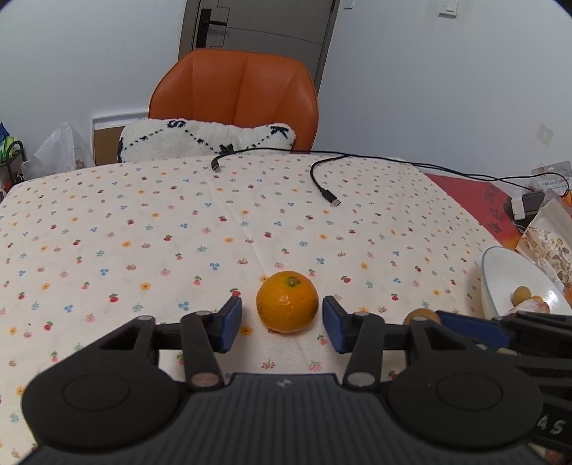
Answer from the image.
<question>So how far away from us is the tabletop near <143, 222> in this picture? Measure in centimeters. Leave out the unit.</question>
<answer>22.4</answer>
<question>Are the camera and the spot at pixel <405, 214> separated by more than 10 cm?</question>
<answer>Yes.</answer>
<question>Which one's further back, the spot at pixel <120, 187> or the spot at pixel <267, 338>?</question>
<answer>spot at pixel <120, 187></answer>
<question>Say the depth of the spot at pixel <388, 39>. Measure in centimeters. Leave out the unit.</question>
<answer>94.6</answer>
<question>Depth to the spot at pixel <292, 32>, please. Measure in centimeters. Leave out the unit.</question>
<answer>122.8</answer>
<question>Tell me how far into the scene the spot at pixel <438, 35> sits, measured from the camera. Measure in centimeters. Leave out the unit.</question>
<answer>70.9</answer>
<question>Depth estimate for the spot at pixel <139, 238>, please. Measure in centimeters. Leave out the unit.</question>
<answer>20.7</answer>
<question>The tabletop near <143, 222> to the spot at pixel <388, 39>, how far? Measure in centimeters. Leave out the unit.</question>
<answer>135.4</answer>
